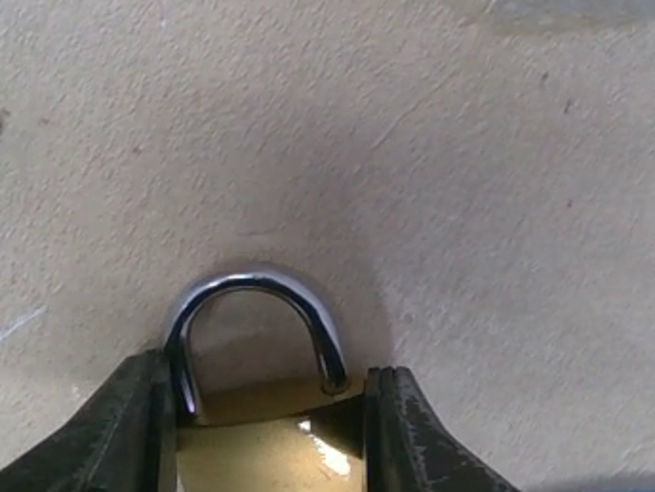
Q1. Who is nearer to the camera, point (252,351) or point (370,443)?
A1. point (370,443)

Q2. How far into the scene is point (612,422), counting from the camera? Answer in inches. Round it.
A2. 7

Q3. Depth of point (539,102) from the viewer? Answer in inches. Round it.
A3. 5

